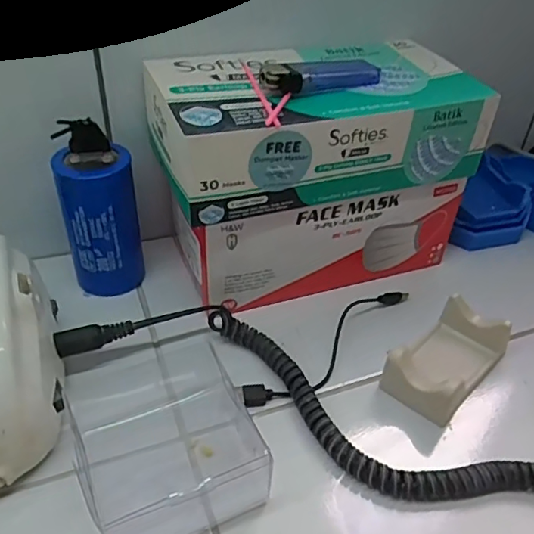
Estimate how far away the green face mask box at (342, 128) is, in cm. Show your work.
Opposite edges: (150, 137), (497, 108)
Real size: about 23.5 cm
Apparent size = sqrt((497 - 150)^2 + (137 - 108)^2) = 348 px
Focal length: about 550 px
Distance = focal length * real size / apparent size = 550 * 23.5 / 348 = 37.1 cm
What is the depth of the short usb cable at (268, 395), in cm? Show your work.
Opposite edges: (254, 407), (405, 293)
Real size: about 12.8 cm
Apparent size = sqrt((405 - 254)^2 + (407 - 293)^2) = 189 px
Distance = focal length * real size / apparent size = 550 * 12.8 / 189 = 37.2 cm
